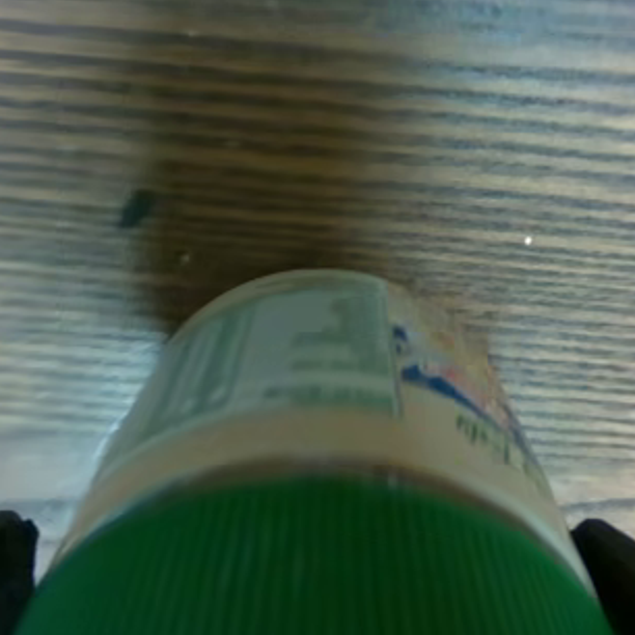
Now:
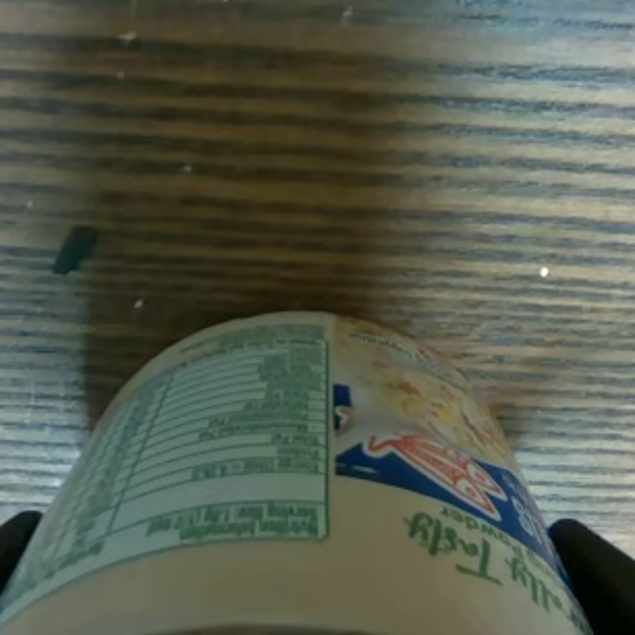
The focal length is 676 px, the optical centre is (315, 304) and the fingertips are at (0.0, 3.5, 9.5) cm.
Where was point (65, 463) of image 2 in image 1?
[114, 395]
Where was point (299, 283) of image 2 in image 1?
[322, 243]
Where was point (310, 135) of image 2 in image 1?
[335, 119]
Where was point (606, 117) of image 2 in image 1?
[582, 111]
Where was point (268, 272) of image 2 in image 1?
[297, 234]
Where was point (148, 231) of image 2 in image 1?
[198, 195]
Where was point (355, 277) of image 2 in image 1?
[369, 239]
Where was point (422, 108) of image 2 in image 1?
[429, 99]
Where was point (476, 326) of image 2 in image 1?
[469, 286]
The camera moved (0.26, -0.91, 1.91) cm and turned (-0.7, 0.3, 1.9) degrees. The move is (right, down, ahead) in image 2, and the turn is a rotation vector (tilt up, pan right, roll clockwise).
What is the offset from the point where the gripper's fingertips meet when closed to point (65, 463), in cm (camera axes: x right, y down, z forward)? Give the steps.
In image 1: (114, 395)
Lens distortion: small
Without the rotation = (114, 395) rotated by (0.7, -0.3, -1.9) degrees = (113, 393)
Parallax in y = 393 - 463 = -70 px
Pixels from centre = 393 - 304 = 89 px
Depth = (focal length * move down - pixels from centre * move ahead) / parallax = (676 * (-0.91) - 89 * 1.91) / (-70) = (-615.16 - 169.99) / (-70) = -785.15 / (-70) = 11.2 cm
Right of the camera = (x - centre x) * depth / focal length = (65 - 315) * 11.2 / 676 = -4.1 cm
Down from the camera = (y - centre y) * depth / focal length = (463 - 304) * 11.2 / 676 = 2.6 cm
Offset = (right, down, depth) - fingertips = (-4.1, 2.6, 11.2) - (0.0, 3.5, 9.5) = (-4.1, -0.9, 1.7) cm
Between the fingers? no
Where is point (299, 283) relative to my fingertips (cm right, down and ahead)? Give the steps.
In image 1: (322, 243)
Lens distortion: small
Without the rotation = (322, 243) rotated by (0.7, -0.3, -1.9) degrees = (316, 235)
Parallax in y = 235 - 283 = -48 px
Pixels from centre = 235 - 304 = -69 px
Depth = (focal length * move down - pixels from centre * move ahead) / parallax = (676 * (-0.91) - (-69) * 1.91) / (-48) = (-615.16 - (-131.79)) / (-48) = -483.37 / (-48) = 10.1 cm
Right of the camera = (x - centre x) * depth / focal length = (299 - 315) * 10.1 / 676 = -0.2 cm
Down from the camera = (y - centre y) * depth / focal length = (283 - 304) * 10.1 / 676 = -0.3 cm
Offset = (right, down, depth) - fingertips = (-0.2, -0.3, 10.1) - (0.0, 3.5, 9.5) = (-0.2, -3.8, 0.6) cm
Between the fingers? no
